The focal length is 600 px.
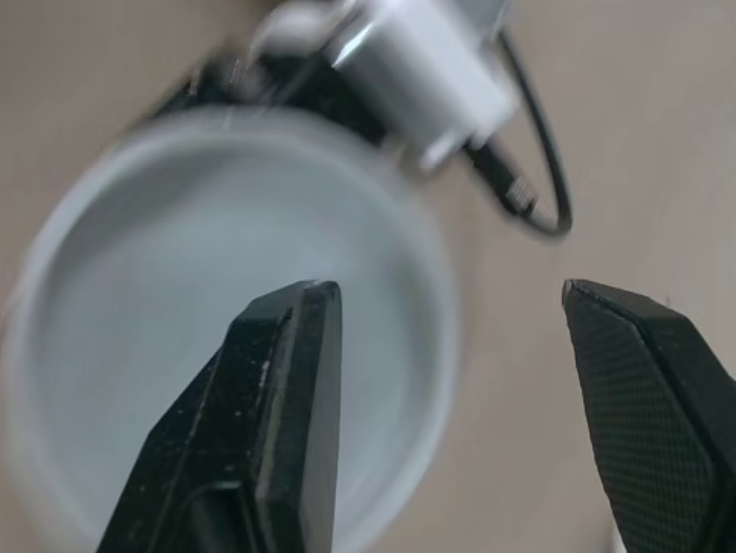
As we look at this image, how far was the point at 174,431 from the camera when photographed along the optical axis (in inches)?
2.57

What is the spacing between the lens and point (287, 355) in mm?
72

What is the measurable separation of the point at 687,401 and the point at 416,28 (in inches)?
3.99

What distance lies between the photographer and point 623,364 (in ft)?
0.254

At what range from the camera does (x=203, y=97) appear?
0.151 metres

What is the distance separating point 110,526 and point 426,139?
11.1 cm

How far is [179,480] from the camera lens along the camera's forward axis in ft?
0.201

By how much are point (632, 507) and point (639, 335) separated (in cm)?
2.3

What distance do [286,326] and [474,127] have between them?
88 mm

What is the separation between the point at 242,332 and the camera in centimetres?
7.4

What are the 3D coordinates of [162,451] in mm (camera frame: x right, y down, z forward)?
(-21, 18, 63)

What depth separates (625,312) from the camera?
0.256ft

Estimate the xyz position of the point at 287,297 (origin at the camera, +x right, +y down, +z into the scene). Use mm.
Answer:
(-11, 3, 84)

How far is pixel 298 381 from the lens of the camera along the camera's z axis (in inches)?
2.69

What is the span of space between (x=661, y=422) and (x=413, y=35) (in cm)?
10.0

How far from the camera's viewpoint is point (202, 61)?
0.220m

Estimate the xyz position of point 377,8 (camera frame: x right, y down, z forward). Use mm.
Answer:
(2, -60, 132)

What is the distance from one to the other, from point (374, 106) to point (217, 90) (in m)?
0.040
